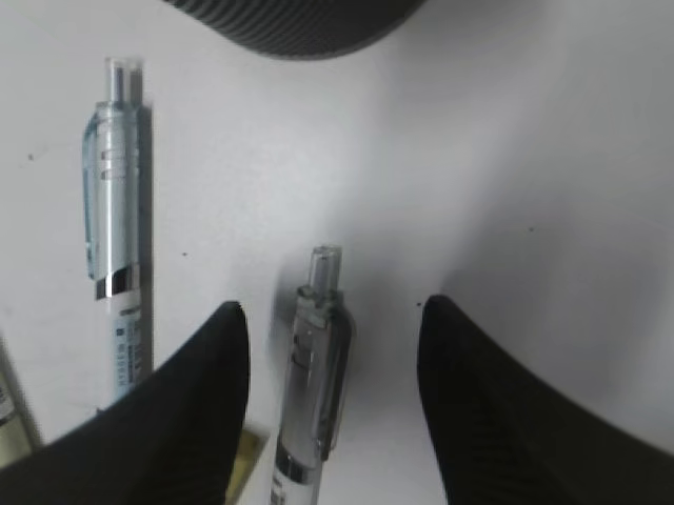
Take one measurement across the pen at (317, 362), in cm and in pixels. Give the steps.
Real size ≈ 6.2 cm
Edge pixels: (302, 485), (333, 246)
Size in the image = sqrt((333 - 302)^2 + (485 - 246)^2) = 241 px
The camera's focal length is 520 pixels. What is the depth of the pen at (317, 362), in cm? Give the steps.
Distance = focal length * real size / size in the image = 520 * 6.2 / 241 = 13.4 cm
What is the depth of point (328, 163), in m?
0.125
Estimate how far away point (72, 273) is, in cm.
13.6
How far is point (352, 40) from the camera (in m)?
0.116
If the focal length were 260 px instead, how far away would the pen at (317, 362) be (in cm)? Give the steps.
Distance = focal length * real size / size in the image = 260 * 6.2 / 241 = 6.7 cm
